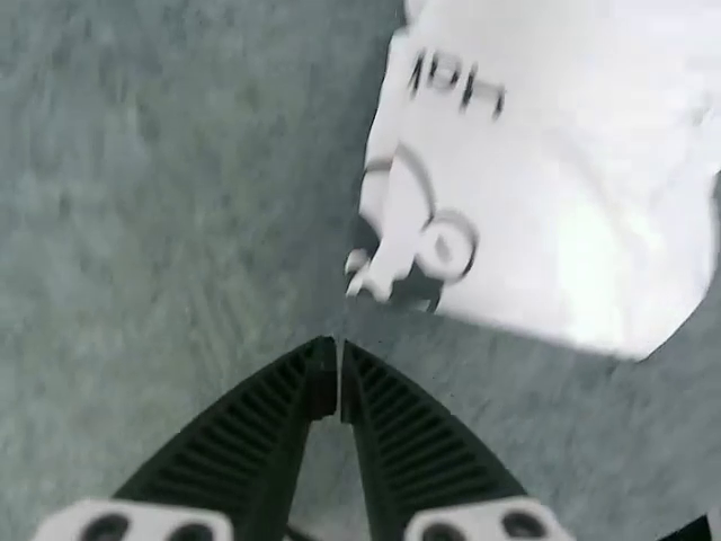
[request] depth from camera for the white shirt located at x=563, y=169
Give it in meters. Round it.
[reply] Approximately 0.20 m.
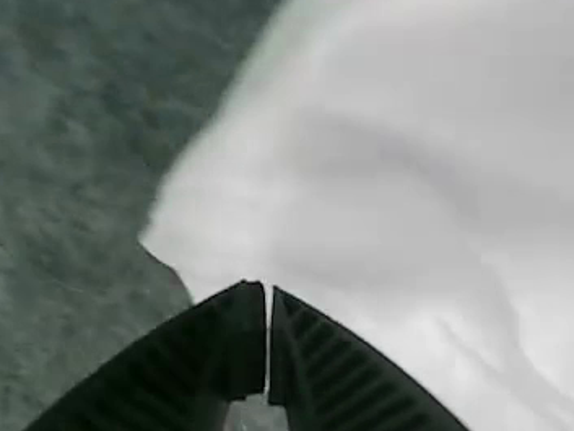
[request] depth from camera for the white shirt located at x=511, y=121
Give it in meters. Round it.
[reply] Approximately 0.15 m.
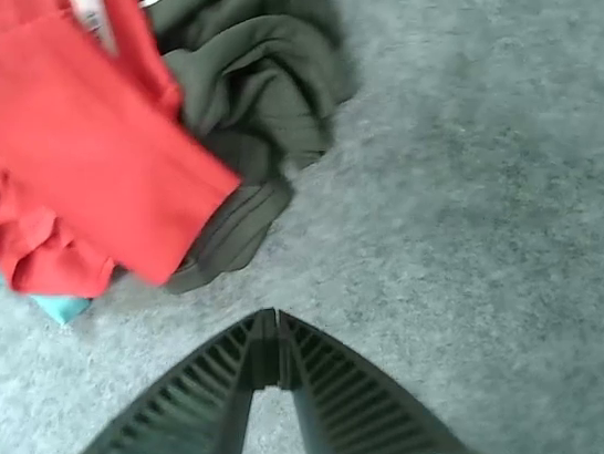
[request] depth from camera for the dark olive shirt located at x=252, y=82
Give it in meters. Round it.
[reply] Approximately 0.21 m.
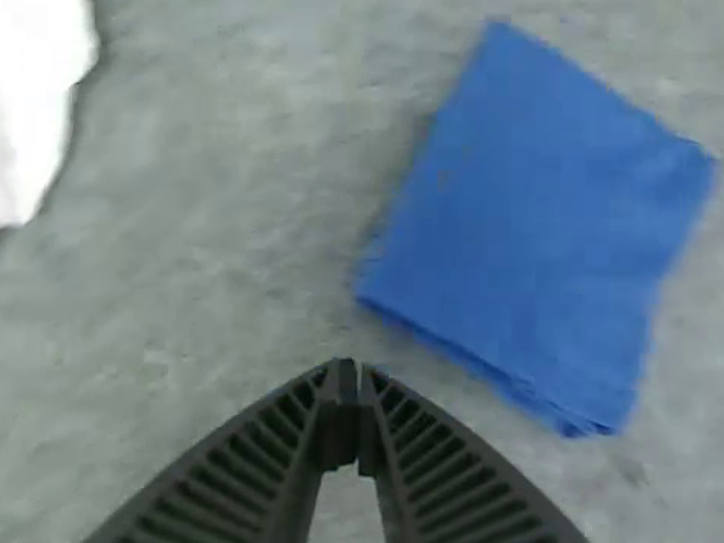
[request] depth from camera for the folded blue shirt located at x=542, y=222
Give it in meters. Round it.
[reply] Approximately 0.31 m.
